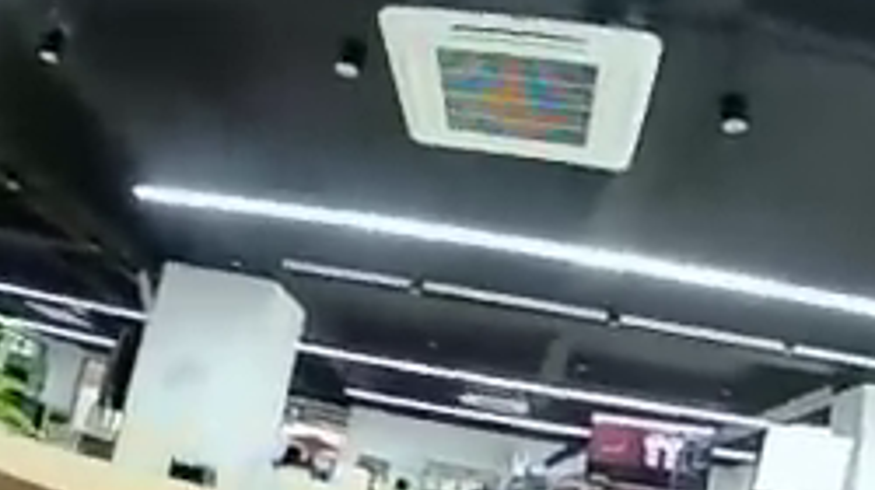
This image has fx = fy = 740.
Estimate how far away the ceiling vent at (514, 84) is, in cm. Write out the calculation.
Actual size ~ 94.3 cm
Edge pixels: (394, 68), (647, 102)
Apparent size = sqrt((647 - 394)**2 + (102 - 68)**2) = 255 px
Distance from the camera = focal length * actual size / apparent size = 740 * 94.3 / 255 = 273.7 cm
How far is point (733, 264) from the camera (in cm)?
398.4
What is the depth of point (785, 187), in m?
3.182
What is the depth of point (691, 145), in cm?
305.6
